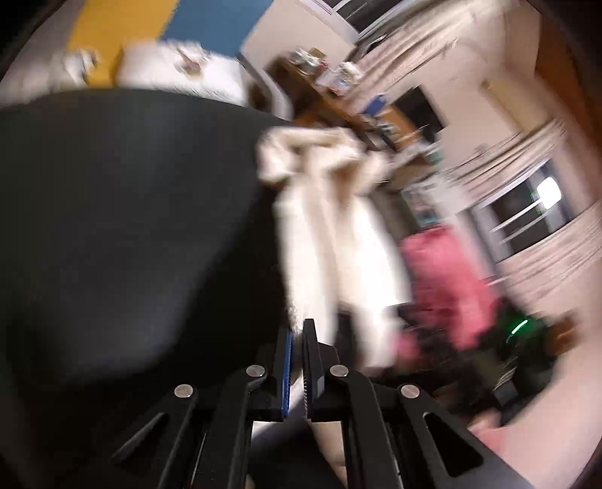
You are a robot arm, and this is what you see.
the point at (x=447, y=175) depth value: 82.4 inches
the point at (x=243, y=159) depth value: 12.4 inches
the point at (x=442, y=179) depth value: 83.9 inches
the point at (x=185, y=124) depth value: 10.5 inches
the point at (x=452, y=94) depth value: 62.4 inches
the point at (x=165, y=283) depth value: 7.0 inches
